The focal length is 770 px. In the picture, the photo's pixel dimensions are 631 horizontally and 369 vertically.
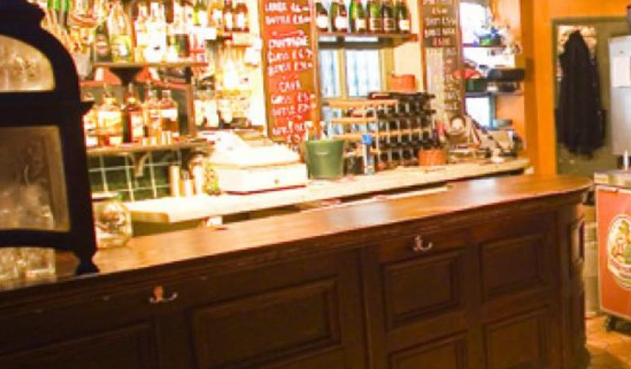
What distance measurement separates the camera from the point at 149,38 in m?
4.75

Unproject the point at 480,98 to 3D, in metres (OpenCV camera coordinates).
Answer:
(1.68, -0.87, 7.72)

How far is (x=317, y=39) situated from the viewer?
576cm

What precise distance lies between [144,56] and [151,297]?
250 cm

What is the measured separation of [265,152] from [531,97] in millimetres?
3517

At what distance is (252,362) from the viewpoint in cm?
280

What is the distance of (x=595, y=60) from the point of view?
7807 mm

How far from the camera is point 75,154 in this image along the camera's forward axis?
2.51m

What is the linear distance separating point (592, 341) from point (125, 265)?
342cm

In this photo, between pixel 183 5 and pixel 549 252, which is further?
pixel 183 5

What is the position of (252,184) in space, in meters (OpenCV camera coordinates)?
(-0.40, 0.00, 4.88)

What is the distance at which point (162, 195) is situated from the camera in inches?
204

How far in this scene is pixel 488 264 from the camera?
341 cm

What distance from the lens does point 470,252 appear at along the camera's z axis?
3345 millimetres

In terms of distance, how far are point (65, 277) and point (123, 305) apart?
202 millimetres

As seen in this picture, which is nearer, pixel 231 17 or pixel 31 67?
pixel 31 67

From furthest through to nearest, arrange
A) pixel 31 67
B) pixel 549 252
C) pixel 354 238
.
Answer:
pixel 549 252 → pixel 354 238 → pixel 31 67

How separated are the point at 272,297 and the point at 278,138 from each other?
291 centimetres

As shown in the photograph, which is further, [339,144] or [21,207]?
[339,144]

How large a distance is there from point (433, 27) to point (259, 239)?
416cm

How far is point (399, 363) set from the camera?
10.4 feet

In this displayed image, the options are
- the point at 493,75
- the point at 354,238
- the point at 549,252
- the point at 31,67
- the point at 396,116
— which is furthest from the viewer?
the point at 493,75

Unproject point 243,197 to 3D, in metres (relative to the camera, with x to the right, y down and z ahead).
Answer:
(-0.45, 0.08, 4.85)
